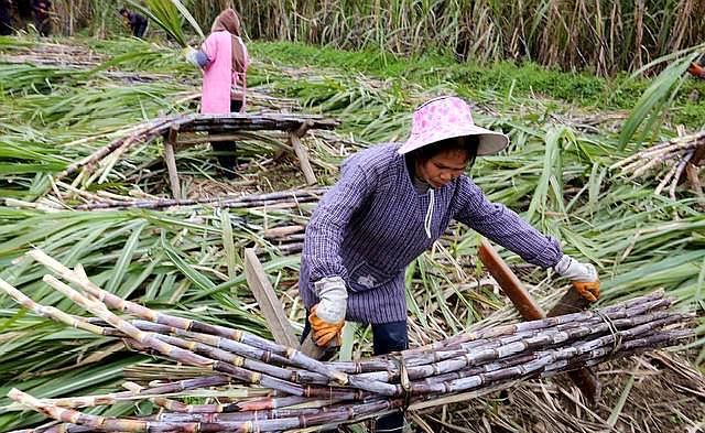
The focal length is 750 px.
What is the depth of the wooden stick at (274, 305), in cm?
147.8
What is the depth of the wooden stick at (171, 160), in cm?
296.9
